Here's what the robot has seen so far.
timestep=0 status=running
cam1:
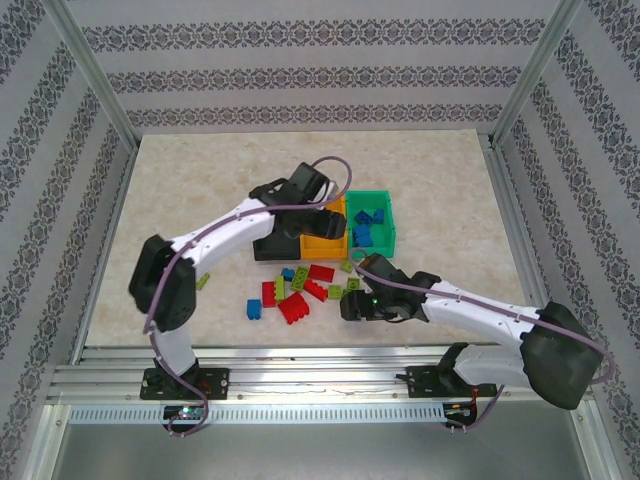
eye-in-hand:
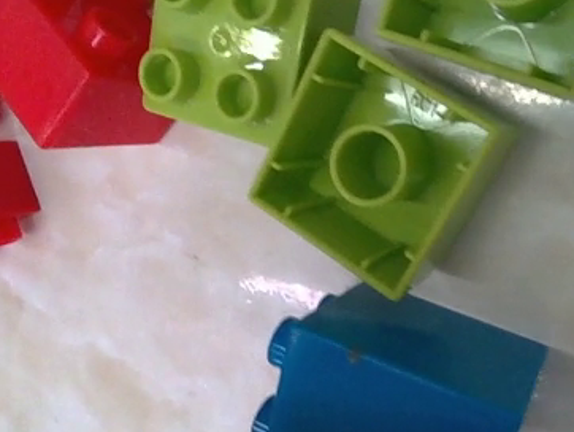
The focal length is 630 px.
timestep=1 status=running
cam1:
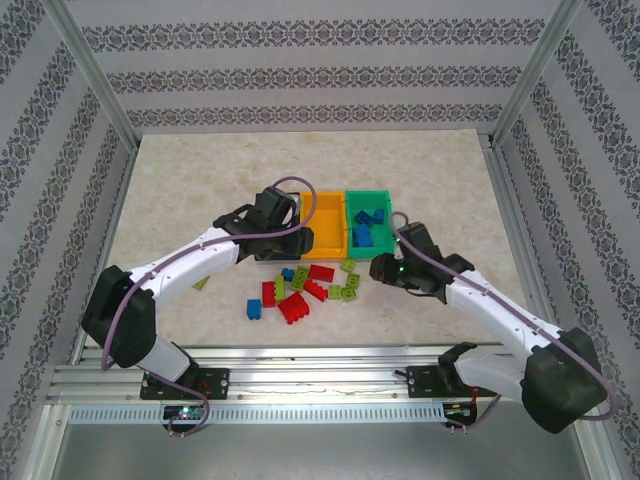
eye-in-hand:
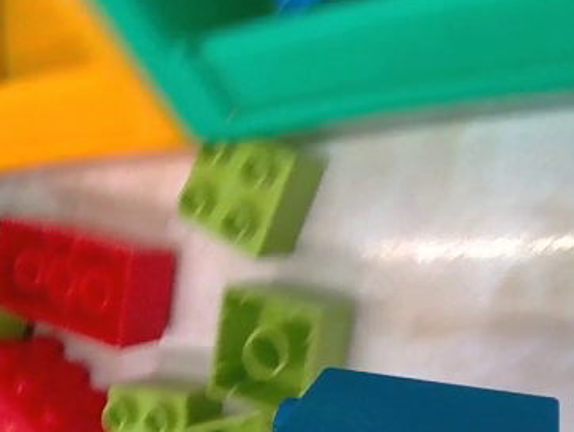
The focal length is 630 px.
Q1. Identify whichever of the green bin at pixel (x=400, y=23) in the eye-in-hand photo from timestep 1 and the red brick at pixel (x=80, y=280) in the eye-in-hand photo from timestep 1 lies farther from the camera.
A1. red brick

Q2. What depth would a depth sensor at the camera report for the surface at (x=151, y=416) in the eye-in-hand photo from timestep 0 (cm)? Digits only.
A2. 16.1

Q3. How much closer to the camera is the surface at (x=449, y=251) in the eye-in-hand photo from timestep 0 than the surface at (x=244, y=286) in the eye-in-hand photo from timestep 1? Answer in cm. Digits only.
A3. 6.1

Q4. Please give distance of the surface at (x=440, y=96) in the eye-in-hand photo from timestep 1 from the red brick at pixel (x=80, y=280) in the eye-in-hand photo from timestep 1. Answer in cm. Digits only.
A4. 13.5

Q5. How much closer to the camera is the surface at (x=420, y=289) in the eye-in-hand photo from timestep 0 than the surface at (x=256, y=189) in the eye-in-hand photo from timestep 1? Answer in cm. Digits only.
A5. 5.6

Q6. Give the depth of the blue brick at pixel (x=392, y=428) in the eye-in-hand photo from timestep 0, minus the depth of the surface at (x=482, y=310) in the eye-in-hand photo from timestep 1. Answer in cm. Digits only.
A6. -6.8

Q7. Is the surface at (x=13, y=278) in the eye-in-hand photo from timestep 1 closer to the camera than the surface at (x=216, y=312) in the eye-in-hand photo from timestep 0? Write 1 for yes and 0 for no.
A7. 0

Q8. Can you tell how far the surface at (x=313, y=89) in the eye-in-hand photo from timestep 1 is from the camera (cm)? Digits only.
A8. 14.7

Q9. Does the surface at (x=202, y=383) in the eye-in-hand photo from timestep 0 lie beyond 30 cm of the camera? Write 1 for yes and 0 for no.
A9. 0

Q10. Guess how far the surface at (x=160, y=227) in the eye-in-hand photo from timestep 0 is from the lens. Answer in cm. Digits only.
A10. 15.1

